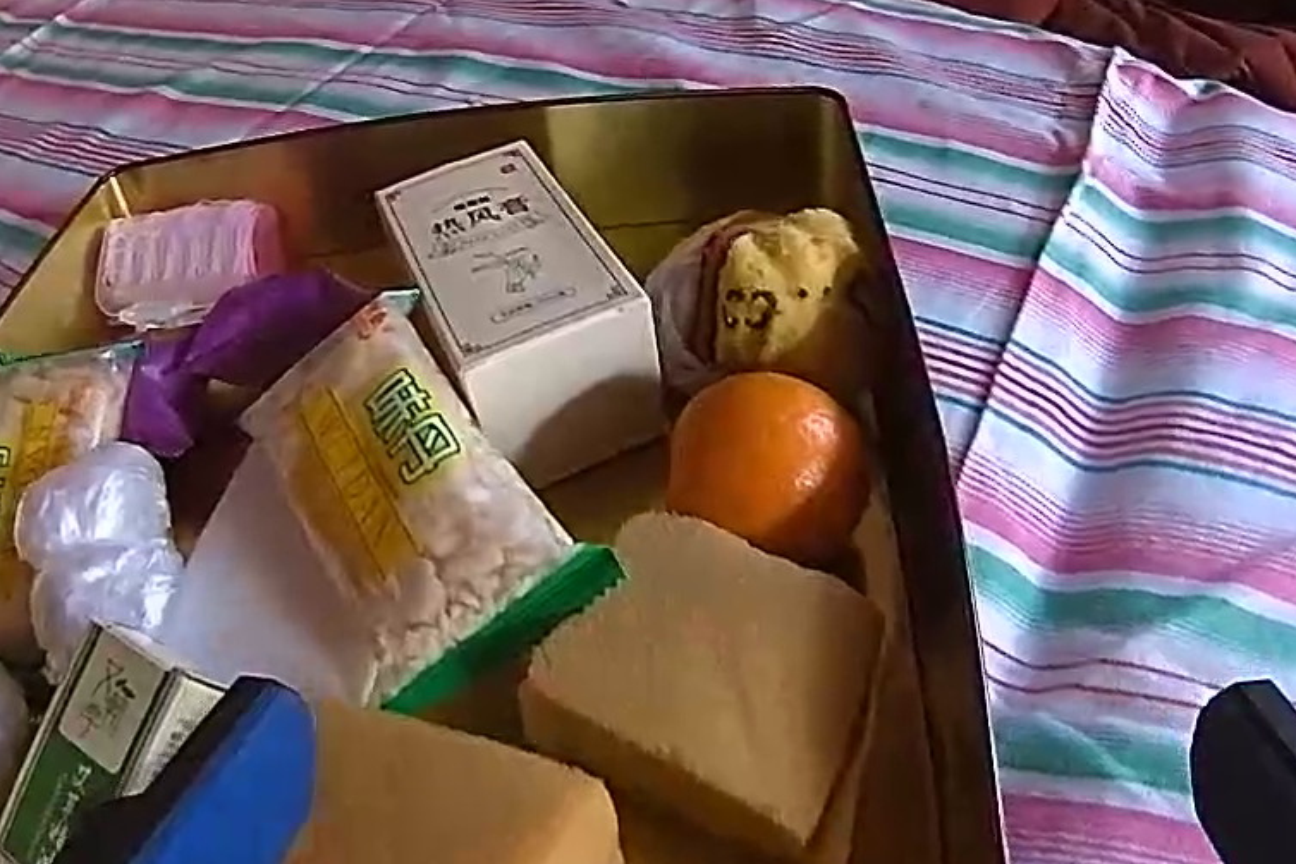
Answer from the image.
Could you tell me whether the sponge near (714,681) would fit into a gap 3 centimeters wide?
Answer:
no
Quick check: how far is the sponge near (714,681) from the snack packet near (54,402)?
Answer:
21.3 centimeters
